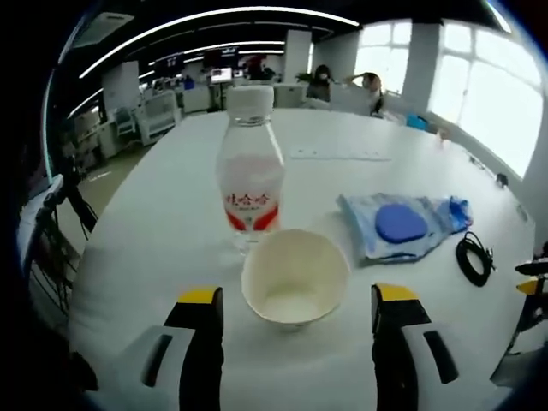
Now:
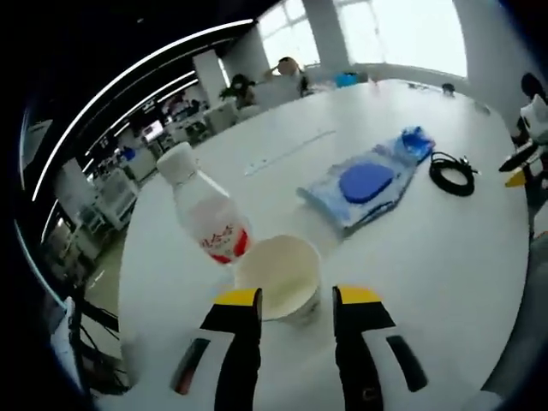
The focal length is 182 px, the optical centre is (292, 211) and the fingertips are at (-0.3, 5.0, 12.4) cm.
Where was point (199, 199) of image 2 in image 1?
[242, 153]
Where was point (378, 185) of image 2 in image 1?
[410, 233]
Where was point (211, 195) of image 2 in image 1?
[264, 154]
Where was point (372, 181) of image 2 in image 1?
[406, 226]
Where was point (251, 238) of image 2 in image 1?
[279, 219]
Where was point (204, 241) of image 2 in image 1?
[231, 195]
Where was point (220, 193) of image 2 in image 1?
[276, 156]
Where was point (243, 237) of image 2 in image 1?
[271, 214]
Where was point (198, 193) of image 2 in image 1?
[245, 145]
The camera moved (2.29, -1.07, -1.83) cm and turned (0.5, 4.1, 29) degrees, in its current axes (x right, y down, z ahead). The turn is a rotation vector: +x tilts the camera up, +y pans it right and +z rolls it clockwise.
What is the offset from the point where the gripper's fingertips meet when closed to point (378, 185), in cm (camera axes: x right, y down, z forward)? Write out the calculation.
In image 1: (410, 233)
Lens distortion: too large to triangulate
Depth ~ 26.7 cm
Right of the camera ~ 13.8 cm
Down from the camera ~ -4.2 cm
From the fingertips = (right, down, depth) - fingertips = (13.8, -4.2, 26.7) - (-0.3, 5.0, 12.4) = (14.1, -9.2, 14.3) cm
Between the fingers? no
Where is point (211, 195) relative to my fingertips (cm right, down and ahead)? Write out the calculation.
In image 1: (264, 154)
Lens distortion: too large to triangulate
Depth ~ 13.8 cm
Right of the camera ~ -6.5 cm
Down from the camera ~ -1.3 cm
From the fingertips = (right, down, depth) - fingertips = (-6.5, -1.3, 13.8) - (-0.3, 5.0, 12.4) = (-6.2, -6.3, 1.4) cm
Between the fingers? no
